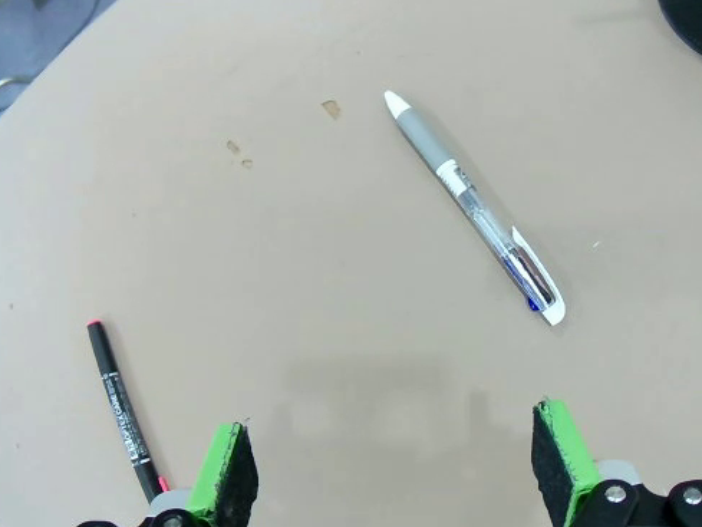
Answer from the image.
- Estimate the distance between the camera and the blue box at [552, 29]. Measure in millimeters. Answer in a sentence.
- The camera can't see the blue box from here.
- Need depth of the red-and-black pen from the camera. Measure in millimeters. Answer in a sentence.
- It's 262 millimeters away.
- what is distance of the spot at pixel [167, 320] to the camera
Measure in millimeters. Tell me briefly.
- 273 millimeters or so.
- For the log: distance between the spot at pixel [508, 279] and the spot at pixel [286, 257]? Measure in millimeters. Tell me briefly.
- Estimated: 111 millimeters.
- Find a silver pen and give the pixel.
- [477, 208]
